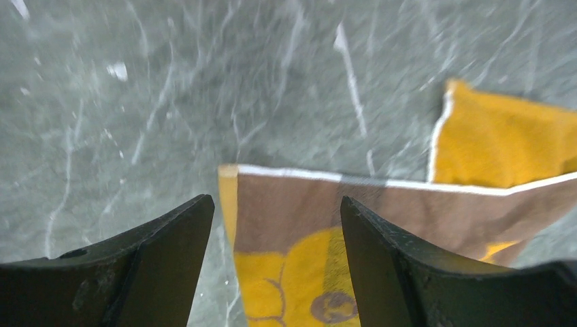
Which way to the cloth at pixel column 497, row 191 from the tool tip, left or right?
Right
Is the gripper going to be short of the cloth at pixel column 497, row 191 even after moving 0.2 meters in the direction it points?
No
